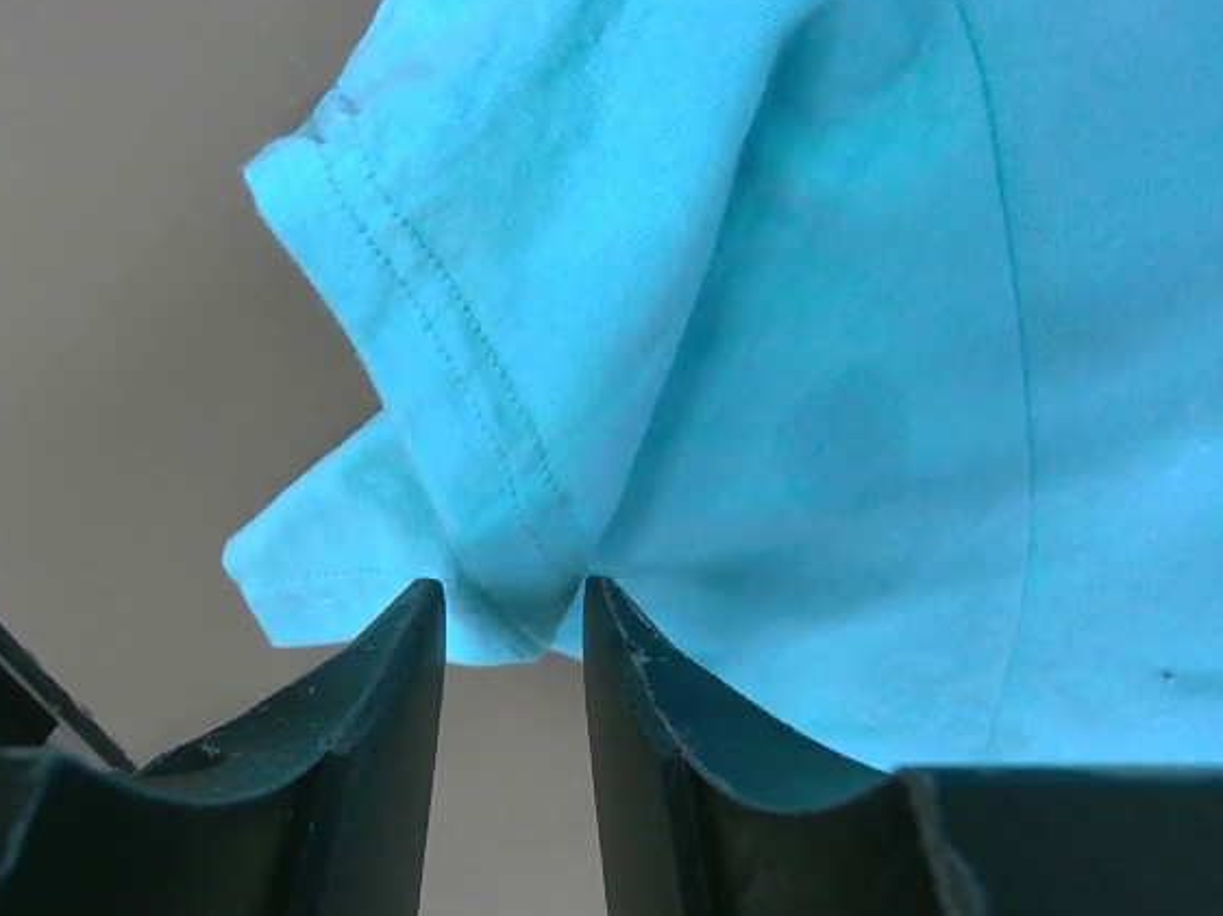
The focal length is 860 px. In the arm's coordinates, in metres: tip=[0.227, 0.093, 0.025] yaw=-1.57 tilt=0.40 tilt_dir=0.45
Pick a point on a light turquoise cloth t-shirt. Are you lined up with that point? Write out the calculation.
Light turquoise cloth t-shirt: at (777, 290)
Where the gripper would land: (511, 597)
Gap right in the picture ~ 0.039 m
Gap up in the picture ~ 0.053 m
Picture right, in the arm's axes = (cos(yaw), sin(yaw)) = (cos(-1.57), sin(-1.57)) = (0.001, -1.000)
Picture up, in the arm's axes = (-sin(yaw), cos(yaw)) = (1.000, 0.001)
Move = gap right * picture right + gap up * picture up = 0.039 * (0.001, -1.000) + 0.053 * (1.000, 0.001) = (0.053, -0.039) m
Target = tip + move = (0.227, 0.093) + (0.053, -0.039) = (0.280, 0.054) m
Distance to move = sqrt(0.053**2 + (-0.039)**2) = 0.066 m
Lined up (within 0.02 m)? 0.066 >= 0.02, so no
